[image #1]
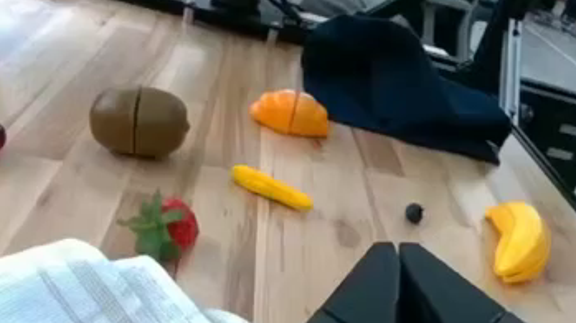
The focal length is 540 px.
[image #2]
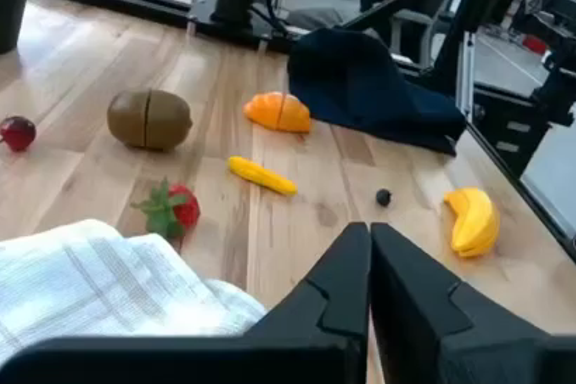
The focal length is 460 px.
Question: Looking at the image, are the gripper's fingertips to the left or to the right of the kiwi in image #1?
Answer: right

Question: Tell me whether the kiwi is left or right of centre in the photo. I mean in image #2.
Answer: left

